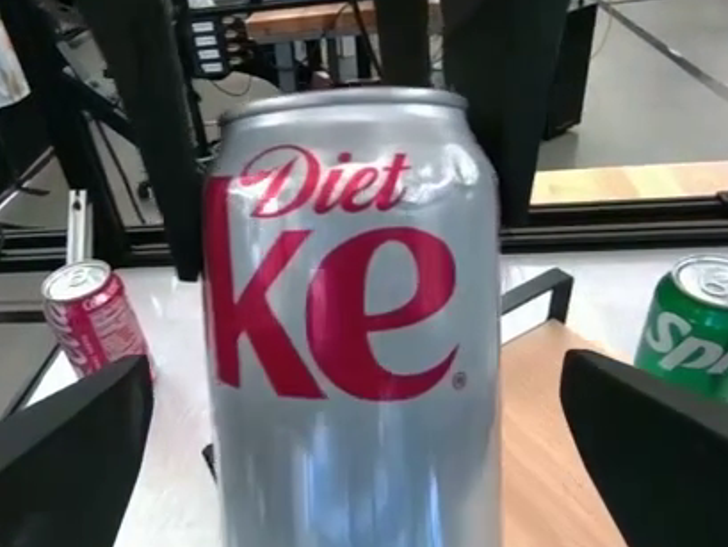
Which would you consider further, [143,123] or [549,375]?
[549,375]

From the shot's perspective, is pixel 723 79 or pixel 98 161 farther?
pixel 723 79

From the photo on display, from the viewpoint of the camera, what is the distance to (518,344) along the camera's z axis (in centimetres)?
31.5

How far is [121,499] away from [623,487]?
0.261 ft

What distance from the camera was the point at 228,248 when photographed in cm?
10.4

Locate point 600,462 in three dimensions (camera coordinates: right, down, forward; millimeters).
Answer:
(39, 31, 99)

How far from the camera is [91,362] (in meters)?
0.45

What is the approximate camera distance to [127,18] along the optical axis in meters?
0.10

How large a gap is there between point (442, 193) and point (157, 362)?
0.50 meters

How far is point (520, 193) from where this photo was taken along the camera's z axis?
5.12 inches

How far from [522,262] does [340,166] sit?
1.835 feet

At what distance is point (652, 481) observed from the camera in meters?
0.09

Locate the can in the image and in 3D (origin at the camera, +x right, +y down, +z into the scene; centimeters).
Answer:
(351,326), at (-0.2, 0.9, 10.2)

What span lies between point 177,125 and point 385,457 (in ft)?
0.24

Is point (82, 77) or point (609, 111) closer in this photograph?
point (82, 77)

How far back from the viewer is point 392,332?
103mm

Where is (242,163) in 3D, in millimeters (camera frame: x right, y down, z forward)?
(-22, -20, 104)

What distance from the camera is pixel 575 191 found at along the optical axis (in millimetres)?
724
